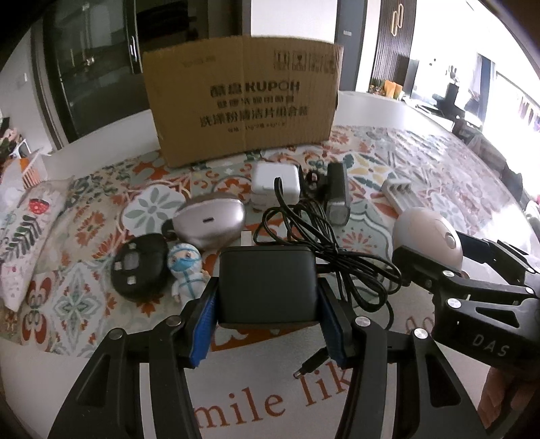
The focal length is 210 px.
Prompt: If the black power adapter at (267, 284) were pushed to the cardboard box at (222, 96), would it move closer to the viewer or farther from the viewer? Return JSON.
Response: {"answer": "farther"}

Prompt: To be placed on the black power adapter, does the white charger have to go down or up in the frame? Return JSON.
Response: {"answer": "down"}

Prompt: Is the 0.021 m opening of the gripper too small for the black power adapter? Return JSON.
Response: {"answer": true}

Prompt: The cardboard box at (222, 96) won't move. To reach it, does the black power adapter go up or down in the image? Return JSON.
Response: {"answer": "up"}

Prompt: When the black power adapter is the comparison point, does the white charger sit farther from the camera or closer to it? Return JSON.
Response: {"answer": "farther"}

